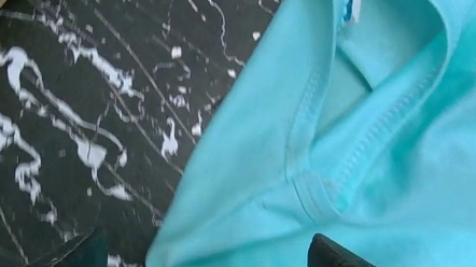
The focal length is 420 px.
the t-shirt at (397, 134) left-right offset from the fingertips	right: 4.1 inches
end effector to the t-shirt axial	3.5 inches
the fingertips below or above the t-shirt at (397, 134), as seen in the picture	below
